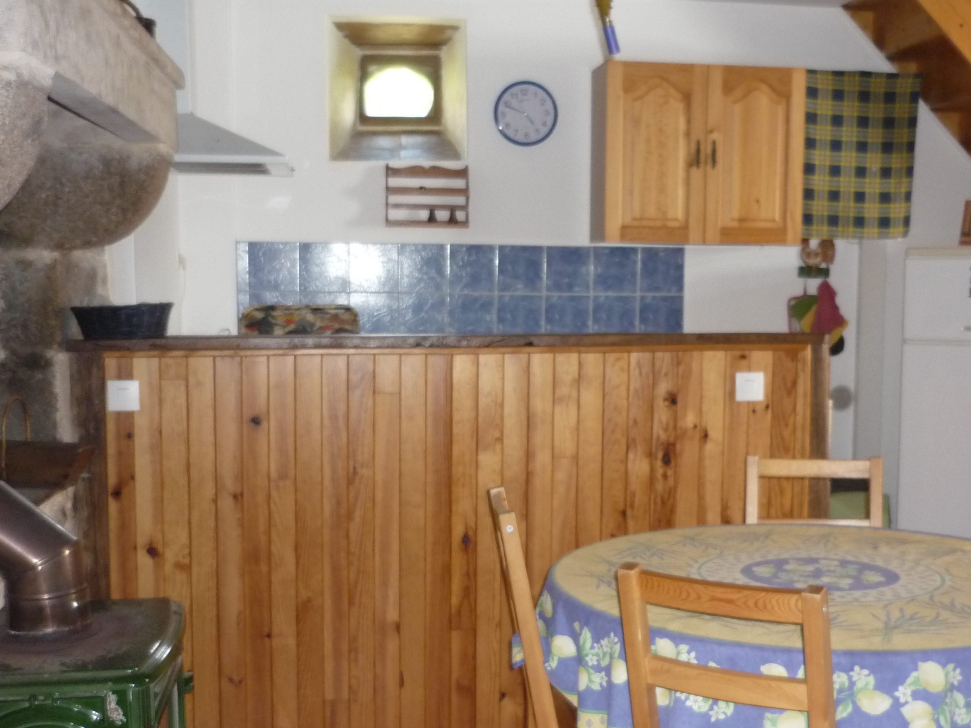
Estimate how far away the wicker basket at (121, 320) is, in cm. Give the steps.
Edges: (70, 309), (172, 305)
Physical size: about 28.4 cm
Apparent size = sqrt((172 - 70)^2 + (309 - 305)^2) = 102 px
Focal length: about 1280 px
Depth = focal length * physical size / apparent size = 1280 * 28.4 / 102 = 356.4 cm
